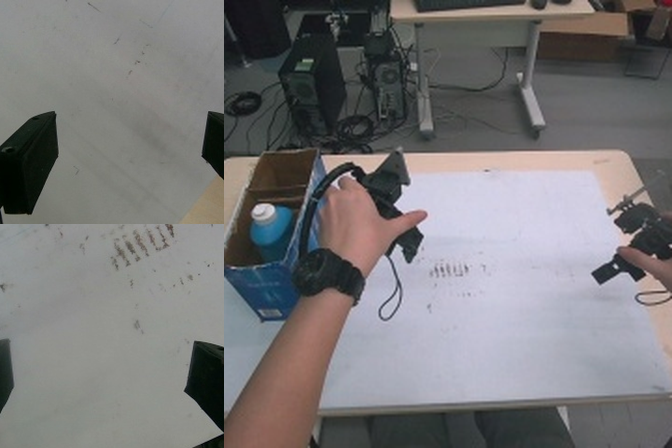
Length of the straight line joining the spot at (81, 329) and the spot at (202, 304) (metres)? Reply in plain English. Around 0.134 m, point to point.
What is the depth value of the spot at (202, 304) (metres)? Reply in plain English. Looks like 0.260 m.
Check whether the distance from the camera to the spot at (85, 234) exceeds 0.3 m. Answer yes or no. No
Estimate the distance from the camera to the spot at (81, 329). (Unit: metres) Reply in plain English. 0.236 m, roughly.
